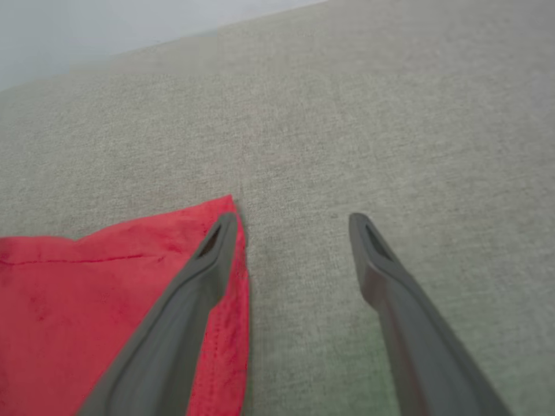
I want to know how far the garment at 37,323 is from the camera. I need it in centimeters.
13.5 cm

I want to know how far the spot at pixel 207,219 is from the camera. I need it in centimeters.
15.0 cm

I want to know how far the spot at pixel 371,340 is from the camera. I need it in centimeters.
10.9 cm

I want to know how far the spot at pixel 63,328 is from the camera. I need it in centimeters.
13.1 cm

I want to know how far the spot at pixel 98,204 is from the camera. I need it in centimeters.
17.4 cm

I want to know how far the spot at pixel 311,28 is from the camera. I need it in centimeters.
24.3 cm

